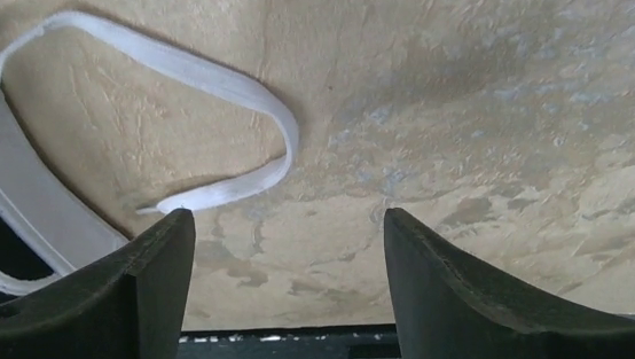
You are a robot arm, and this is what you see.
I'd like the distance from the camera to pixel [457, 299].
Pixel [457, 299] sits about 8.5 cm away.

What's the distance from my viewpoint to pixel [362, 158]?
18.6 cm from the camera.

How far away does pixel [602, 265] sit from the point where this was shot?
Approximately 22.1 cm.

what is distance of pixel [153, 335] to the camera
It's roughly 10.4 cm from the lens.

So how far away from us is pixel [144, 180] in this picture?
Its depth is about 21.0 cm.

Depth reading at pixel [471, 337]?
It's 7.9 cm away.

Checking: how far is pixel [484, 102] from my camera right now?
The camera is 16.1 cm from pixel [484, 102].

